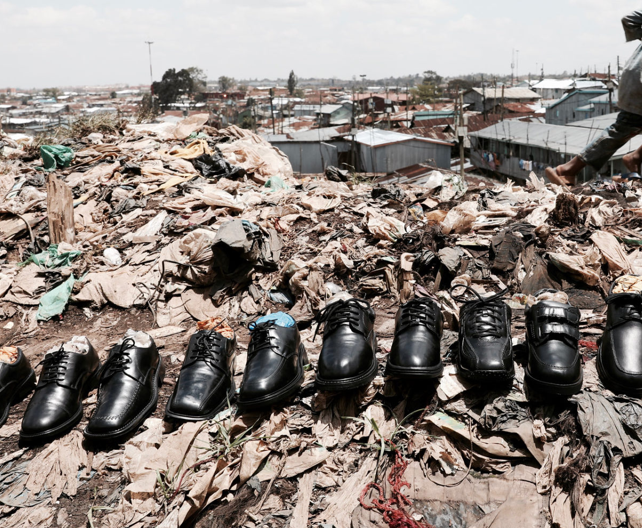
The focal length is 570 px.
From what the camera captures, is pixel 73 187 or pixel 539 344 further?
pixel 73 187

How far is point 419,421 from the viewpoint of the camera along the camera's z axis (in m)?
2.39

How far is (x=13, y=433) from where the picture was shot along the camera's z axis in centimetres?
261

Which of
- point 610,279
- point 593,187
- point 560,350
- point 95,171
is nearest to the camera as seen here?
point 560,350

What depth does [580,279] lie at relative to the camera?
3.26 metres

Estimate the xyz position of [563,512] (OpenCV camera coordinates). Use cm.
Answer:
(80, 82, 200)

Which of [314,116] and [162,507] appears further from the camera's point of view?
[314,116]

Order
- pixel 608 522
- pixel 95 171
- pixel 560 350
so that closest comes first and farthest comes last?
pixel 608 522
pixel 560 350
pixel 95 171

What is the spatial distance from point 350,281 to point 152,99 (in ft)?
26.6

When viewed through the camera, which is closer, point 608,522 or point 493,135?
point 608,522

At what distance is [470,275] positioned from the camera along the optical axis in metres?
3.39

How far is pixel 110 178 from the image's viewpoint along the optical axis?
19.2 feet

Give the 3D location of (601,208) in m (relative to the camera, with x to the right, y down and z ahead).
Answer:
(1.97, -0.40, 4.08)

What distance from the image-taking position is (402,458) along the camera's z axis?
2.25 metres

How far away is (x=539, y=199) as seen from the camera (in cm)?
455

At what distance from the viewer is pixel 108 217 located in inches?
200

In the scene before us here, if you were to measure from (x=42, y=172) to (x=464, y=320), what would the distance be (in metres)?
5.33

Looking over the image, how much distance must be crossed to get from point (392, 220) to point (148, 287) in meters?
1.78

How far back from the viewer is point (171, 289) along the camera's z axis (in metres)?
3.84

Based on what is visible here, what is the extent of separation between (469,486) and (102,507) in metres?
1.35

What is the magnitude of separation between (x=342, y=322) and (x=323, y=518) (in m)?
0.87

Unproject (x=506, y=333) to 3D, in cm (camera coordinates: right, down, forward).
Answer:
(80, 29, 254)

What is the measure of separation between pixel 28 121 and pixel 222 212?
4296 cm
